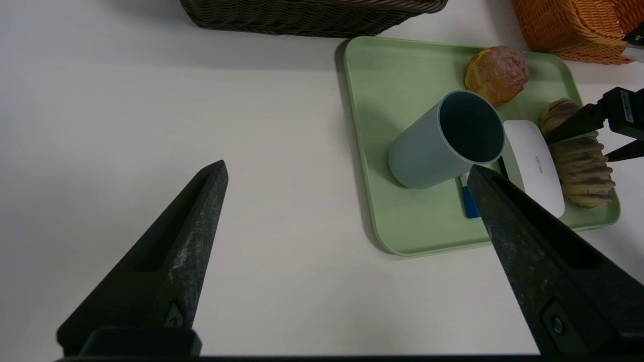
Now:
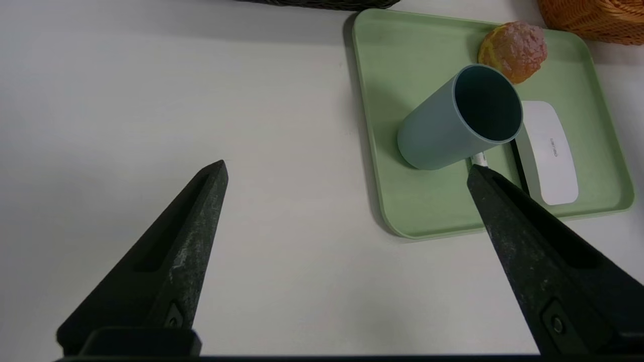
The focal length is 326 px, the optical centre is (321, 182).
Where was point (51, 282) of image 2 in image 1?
[53, 304]
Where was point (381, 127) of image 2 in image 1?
[373, 148]
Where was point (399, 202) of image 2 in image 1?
[391, 220]
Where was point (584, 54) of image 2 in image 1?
[566, 74]
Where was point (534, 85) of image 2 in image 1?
[518, 105]
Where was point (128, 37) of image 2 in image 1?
[130, 67]
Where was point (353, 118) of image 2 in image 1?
[346, 140]
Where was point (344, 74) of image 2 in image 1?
[336, 98]
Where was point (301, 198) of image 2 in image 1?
[296, 218]
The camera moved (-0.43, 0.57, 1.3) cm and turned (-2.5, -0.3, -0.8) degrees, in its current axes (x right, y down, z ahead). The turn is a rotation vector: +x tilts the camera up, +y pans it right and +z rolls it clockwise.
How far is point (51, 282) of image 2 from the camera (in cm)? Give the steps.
Same point in image 1: (53, 304)
Lens distortion: small
Corrected for the turn = (53, 304) rotated by (2.5, 0.3, 0.8) degrees = (58, 284)
Shift in x = 58 − 51 = 7 px, too small to triangulate
Depth ≈ 24.1 cm
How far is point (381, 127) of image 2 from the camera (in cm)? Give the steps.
Same point in image 1: (373, 148)
Lens distortion: small
Corrected for the turn = (373, 148) rotated by (2.5, 0.3, 0.8) degrees = (376, 134)
Shift in y = 134 − 127 = 7 px, too small to triangulate
Depth ≈ 35.4 cm
